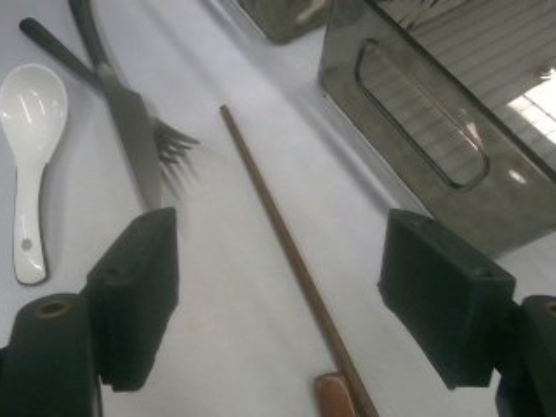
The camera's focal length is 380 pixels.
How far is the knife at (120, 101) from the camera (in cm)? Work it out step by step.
Physical size ~ 2.1 cm
Opposite edges: (107, 106), (138, 95)
Size in the image = sqrt((138 - 107)**2 + (106 - 95)**2) = 33 px
Depth = focal length * physical size / size in the image = 380 * 2.1 / 33 = 24.2 cm
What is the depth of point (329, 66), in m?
0.223
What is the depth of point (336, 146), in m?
0.227
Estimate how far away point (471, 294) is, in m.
0.069
